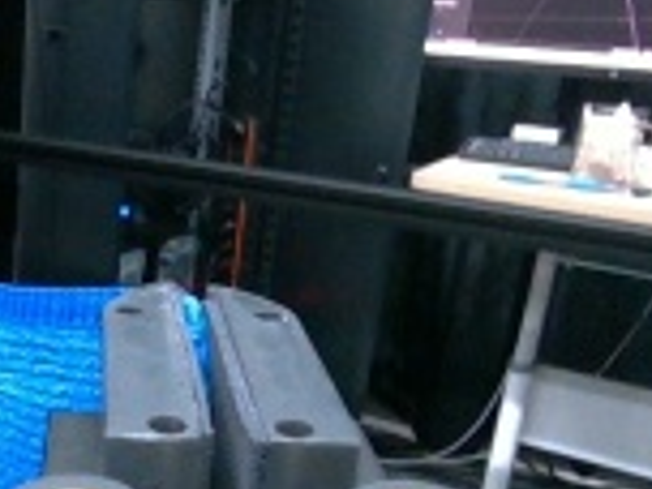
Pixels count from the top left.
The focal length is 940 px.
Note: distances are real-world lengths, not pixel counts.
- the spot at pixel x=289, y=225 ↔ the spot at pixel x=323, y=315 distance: 0.29 m.
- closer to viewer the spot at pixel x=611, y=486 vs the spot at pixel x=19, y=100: The spot at pixel x=19, y=100.
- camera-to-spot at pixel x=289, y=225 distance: 2.01 m.
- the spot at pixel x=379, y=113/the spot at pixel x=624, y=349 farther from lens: The spot at pixel x=624, y=349.
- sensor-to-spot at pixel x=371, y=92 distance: 1.66 m.
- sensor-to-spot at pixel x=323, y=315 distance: 1.78 m.
